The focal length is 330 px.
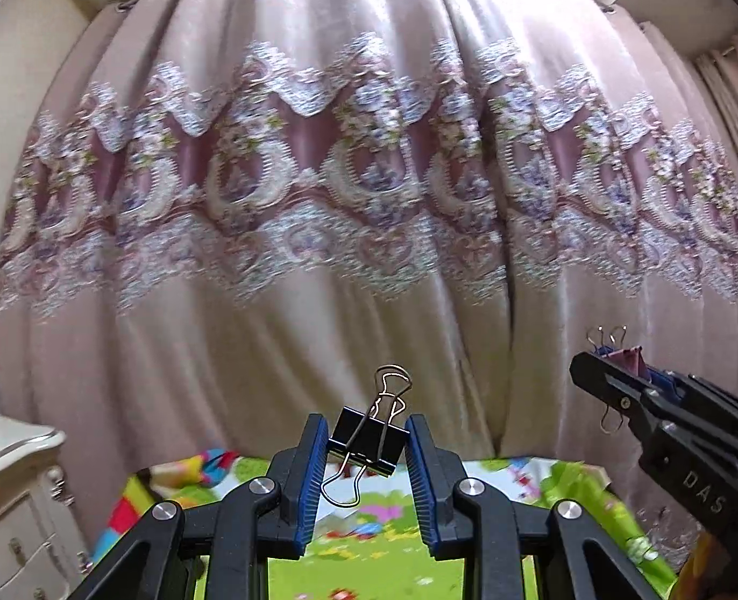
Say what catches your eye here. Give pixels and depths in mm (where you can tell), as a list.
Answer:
- colourful green play mat (370, 567): 400 mm
- black binder clip (367, 441): 111 mm
- pink curtain (370, 179): 643 mm
- pink clip (625, 360)

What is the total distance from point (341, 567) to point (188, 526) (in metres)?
0.496

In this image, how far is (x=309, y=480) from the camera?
82mm

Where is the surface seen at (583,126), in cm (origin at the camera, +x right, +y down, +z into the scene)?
(53.7, -45.5, 62.7)

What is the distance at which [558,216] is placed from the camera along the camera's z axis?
0.695 metres

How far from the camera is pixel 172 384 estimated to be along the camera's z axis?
618 millimetres

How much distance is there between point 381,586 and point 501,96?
0.968 meters

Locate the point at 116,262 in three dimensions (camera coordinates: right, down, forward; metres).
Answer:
(-0.530, -0.095, 0.551)

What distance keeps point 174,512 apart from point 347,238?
63.2cm

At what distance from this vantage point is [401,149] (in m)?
0.641

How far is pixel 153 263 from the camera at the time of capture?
0.598 metres

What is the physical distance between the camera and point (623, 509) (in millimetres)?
344

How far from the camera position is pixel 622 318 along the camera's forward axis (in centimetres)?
59.6

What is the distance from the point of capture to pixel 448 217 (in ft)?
2.310

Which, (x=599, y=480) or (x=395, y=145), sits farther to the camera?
(x=395, y=145)

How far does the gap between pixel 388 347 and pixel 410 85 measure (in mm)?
650

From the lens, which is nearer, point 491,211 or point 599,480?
point 599,480

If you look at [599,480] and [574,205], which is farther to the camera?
[574,205]
